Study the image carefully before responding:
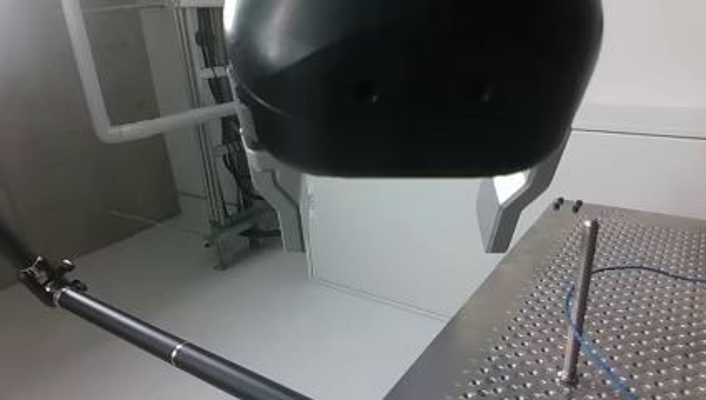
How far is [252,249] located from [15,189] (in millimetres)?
1035

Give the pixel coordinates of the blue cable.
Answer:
(593, 349)

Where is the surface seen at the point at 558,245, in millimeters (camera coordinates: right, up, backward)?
(285, -43, -725)

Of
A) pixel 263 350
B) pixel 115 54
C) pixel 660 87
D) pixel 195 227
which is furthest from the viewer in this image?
pixel 195 227

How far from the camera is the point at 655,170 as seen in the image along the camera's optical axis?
1.205m

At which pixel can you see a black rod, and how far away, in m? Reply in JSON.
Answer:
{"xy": [167, 350], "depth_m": 0.592}

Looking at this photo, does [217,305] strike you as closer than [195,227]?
Yes

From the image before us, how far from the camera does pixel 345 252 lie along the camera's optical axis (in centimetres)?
187.6

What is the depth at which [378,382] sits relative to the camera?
4.828 ft

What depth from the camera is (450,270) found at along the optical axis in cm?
164.3

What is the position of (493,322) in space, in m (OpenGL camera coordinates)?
(0.148, -0.117, -0.555)

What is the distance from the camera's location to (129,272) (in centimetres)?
220.8

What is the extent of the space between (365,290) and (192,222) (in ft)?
4.091

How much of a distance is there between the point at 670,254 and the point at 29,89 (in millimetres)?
2428

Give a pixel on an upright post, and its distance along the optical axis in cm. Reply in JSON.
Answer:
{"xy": [578, 307], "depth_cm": 43.5}

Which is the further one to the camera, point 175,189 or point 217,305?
point 175,189

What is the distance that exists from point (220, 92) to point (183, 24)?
11.16 inches

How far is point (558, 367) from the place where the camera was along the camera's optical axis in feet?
1.588

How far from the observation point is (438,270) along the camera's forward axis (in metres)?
1.668

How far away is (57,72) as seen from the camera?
2244 mm
